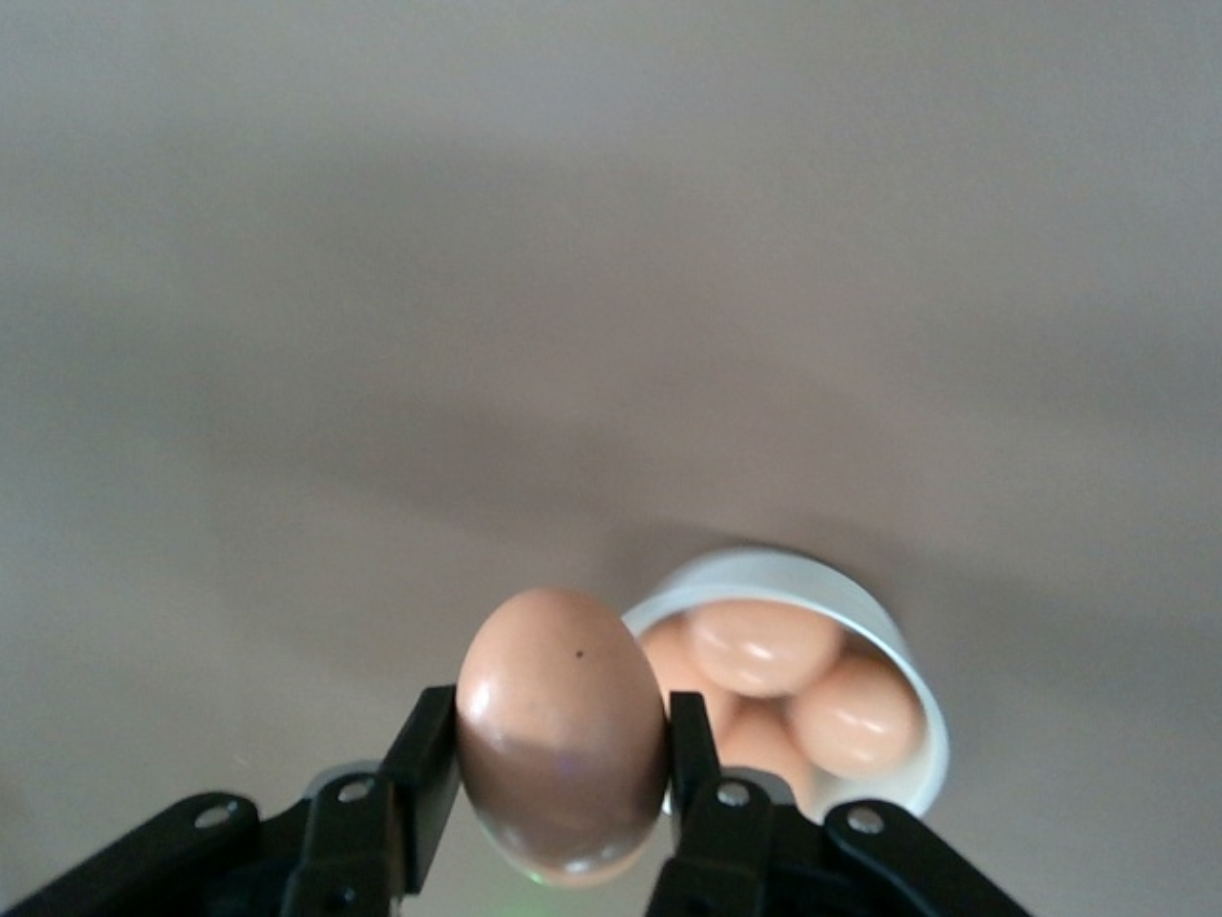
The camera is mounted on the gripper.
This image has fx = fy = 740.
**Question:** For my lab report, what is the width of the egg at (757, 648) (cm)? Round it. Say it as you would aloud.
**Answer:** Three centimetres.

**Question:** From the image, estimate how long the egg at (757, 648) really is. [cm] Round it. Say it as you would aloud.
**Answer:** Five centimetres.

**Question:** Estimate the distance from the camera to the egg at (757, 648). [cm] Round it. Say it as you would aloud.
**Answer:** Twenty-four centimetres.

